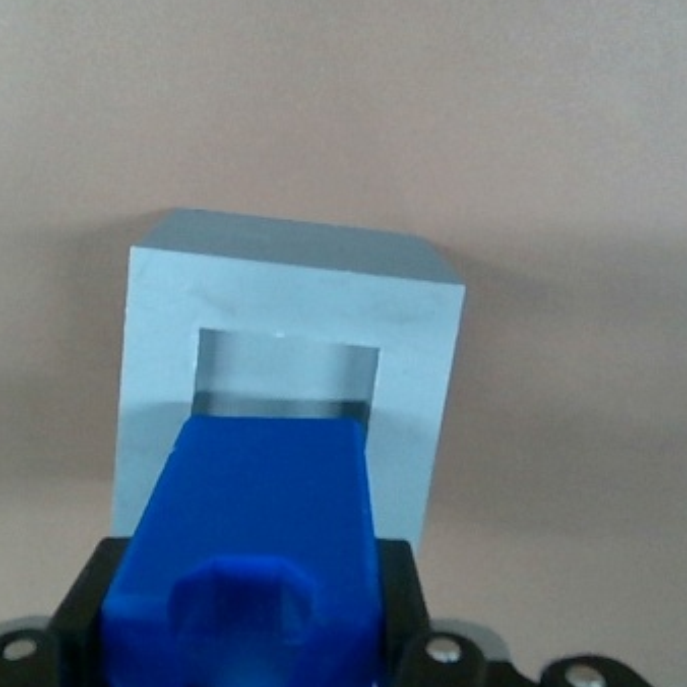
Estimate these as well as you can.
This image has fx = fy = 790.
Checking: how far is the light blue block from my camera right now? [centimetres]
roughly 21.2 centimeters
